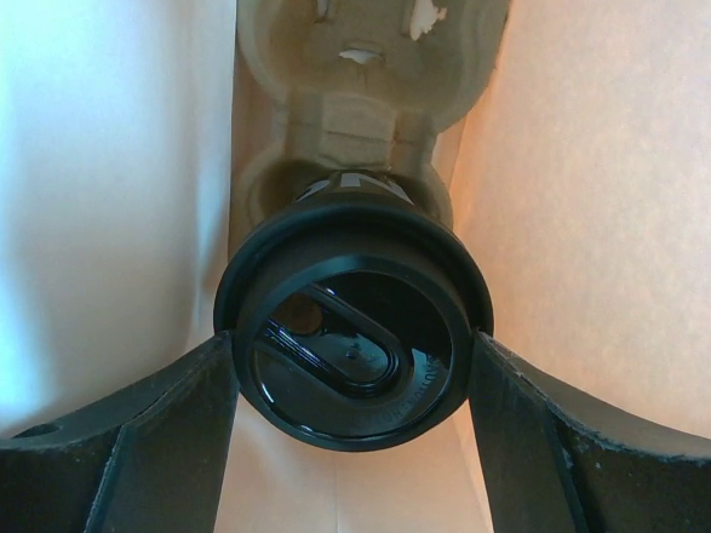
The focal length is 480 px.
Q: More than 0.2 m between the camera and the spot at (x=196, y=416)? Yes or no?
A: no
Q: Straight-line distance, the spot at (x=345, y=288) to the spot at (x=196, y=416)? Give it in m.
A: 0.052 m
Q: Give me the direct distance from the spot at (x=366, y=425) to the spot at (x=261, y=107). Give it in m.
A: 0.127 m
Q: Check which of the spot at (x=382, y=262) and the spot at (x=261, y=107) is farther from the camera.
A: the spot at (x=261, y=107)
